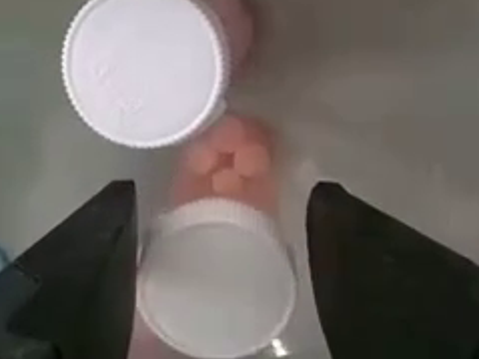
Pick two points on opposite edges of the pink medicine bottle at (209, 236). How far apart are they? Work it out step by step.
Physical span ≈ 2.0 cm
Endpoints: (149, 236), (279, 236)
Span in the image = 279 - 149 = 130 px
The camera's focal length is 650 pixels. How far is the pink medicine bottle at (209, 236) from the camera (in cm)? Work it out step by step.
Depth = focal length × physical span / span in the image = 650 × 2.0 / 130 = 10.0 cm
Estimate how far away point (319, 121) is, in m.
0.17
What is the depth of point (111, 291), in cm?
8.0
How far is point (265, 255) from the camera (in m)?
0.10
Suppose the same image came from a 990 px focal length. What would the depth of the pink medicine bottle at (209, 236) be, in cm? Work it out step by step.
Depth = focal length × physical span / span in the image = 990 × 2.0 / 130 = 15.2 cm
